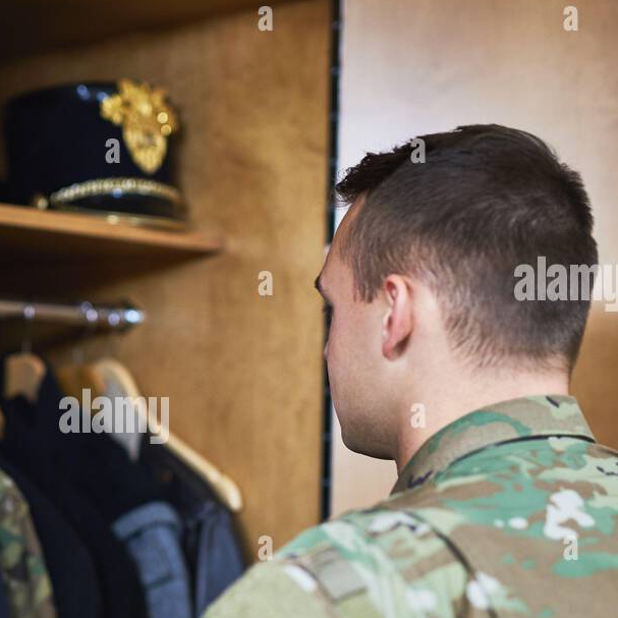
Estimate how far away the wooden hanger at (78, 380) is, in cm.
204.9
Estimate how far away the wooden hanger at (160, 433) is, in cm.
198.1
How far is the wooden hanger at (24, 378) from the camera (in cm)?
199.9
